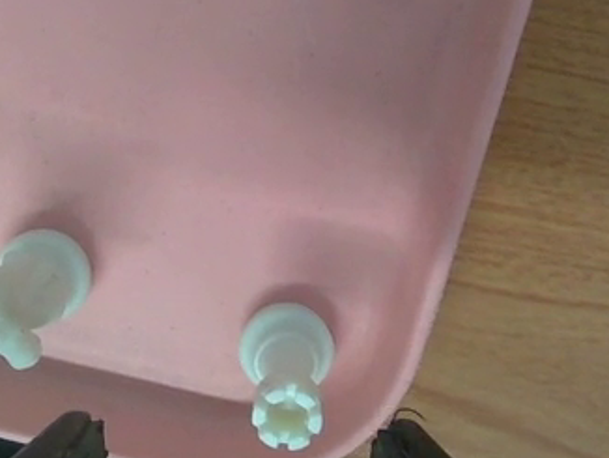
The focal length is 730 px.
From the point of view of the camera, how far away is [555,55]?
13.0cm

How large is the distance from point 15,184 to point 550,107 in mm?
98

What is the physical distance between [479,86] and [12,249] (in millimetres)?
85

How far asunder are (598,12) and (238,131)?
0.065m

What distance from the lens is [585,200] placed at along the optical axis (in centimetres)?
13.8

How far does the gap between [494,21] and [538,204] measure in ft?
0.120

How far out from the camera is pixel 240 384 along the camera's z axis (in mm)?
145

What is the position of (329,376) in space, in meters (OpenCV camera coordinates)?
(0.005, 0.028, 0.143)

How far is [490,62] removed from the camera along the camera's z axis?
0.117 m

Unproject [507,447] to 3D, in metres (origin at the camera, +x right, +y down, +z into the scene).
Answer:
(0.040, 0.044, 0.153)

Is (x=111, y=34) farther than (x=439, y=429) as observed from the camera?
No

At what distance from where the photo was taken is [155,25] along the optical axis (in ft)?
0.406

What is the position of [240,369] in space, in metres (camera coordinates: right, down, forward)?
(-0.013, 0.027, 0.144)

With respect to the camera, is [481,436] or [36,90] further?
[481,436]

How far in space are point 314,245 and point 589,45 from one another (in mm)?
59

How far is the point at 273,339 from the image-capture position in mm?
138

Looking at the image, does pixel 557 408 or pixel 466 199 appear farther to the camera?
pixel 557 408

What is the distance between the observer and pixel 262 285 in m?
0.138

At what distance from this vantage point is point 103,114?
12.8 cm

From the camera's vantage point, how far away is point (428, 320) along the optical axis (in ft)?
0.419

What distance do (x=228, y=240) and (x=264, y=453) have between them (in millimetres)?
41
